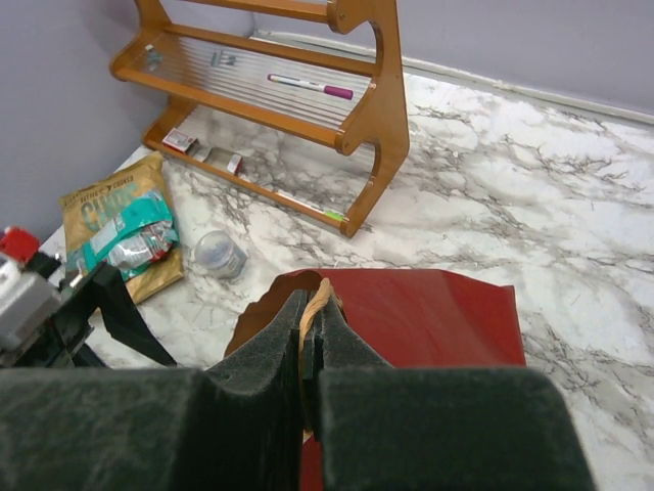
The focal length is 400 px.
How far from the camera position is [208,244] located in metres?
0.591

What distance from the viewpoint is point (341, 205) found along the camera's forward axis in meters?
0.631

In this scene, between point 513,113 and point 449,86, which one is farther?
point 449,86

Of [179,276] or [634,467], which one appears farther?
[179,276]

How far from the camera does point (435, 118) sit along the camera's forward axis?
0.677 metres

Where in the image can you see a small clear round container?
[218,254]

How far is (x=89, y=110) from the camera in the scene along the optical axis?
753mm

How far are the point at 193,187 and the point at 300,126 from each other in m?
0.312

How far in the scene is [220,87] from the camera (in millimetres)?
601

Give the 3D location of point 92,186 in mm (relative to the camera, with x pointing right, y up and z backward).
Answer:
(-432, 111, -729)

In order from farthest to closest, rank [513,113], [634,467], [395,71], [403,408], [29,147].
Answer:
[29,147], [513,113], [395,71], [634,467], [403,408]

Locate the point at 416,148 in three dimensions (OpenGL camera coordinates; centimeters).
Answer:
(14.2, 16.0, -65.3)

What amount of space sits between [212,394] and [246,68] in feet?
2.126

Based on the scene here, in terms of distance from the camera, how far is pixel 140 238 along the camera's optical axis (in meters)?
0.644

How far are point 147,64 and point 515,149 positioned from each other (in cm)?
62.0

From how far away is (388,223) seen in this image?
0.595m

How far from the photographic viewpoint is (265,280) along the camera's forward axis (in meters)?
0.597

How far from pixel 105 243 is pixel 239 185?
23.9cm
